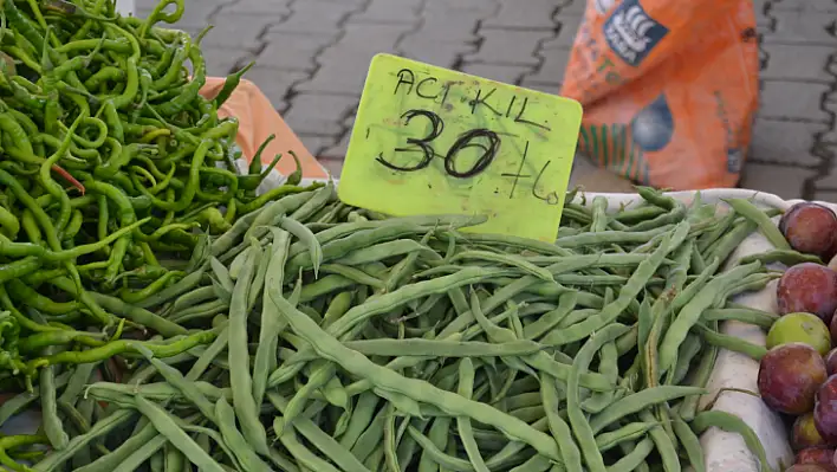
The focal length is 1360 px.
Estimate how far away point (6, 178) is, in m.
0.811
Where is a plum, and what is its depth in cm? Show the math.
Location: (791, 377)
Endpoints: (778, 411), (804, 344)
Size in the image = sqrt((804 - 778)^2 + (411 - 344)^2) = 72 px
Actual size: about 4.3 cm
Distance from the camera = focal length * actual size / size in the image = 1360 * 4.3 / 72 = 81.2 cm
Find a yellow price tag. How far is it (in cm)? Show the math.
Location: (461, 149)
Endpoints: (355, 128), (570, 170)
Size in the image = sqrt((570 - 355)^2 + (170 - 128)^2) = 219 px
Actual size: about 15.0 cm
Distance from the camera = focal length * actual size / size in the image = 1360 * 15.0 / 219 = 93.2 cm
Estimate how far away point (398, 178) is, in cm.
92.6
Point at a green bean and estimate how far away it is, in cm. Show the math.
Location: (408, 385)
Endpoints: (268, 295), (559, 456)
Size in the image = sqrt((559 - 268)^2 + (456 - 295)^2) = 333 px
Actual size: about 19.1 cm
Distance from the camera = focal length * actual size / size in the image = 1360 * 19.1 / 333 = 78.0 cm
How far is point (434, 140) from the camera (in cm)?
93.1
